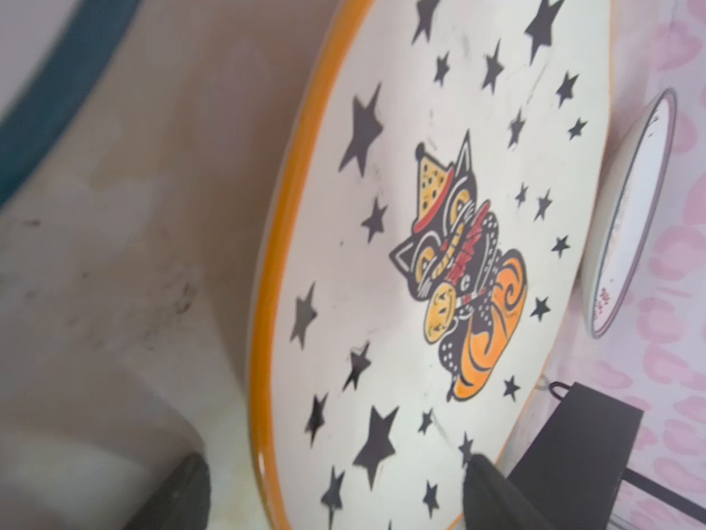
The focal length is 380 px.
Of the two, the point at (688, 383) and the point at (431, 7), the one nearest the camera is the point at (431, 7).
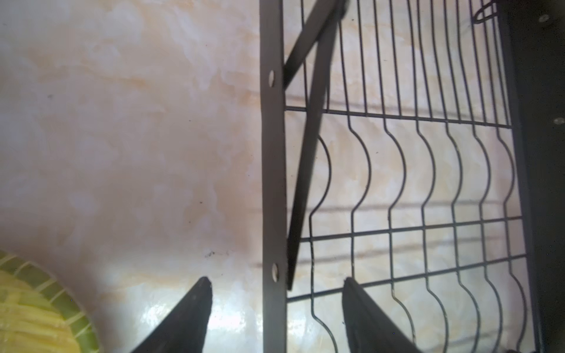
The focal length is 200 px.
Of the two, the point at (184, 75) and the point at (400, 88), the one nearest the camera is the point at (184, 75).
